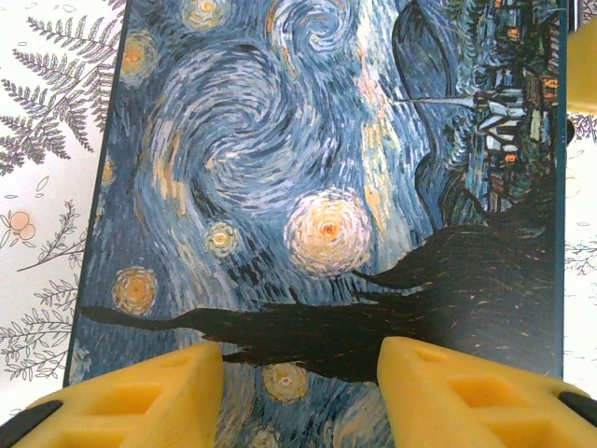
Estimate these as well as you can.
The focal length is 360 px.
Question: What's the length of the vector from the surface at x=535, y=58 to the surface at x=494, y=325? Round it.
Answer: approximately 7 centimeters

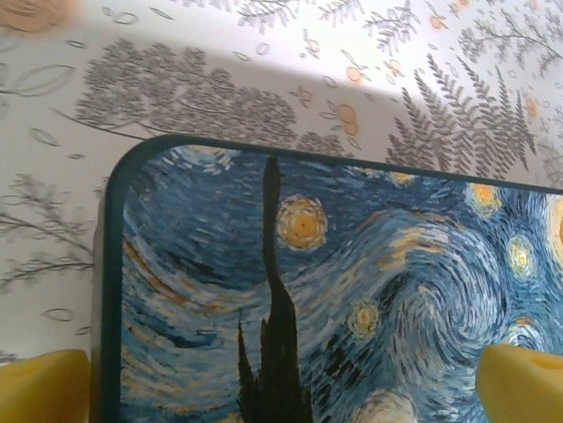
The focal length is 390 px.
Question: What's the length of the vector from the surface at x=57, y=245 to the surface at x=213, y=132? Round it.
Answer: approximately 7 centimeters

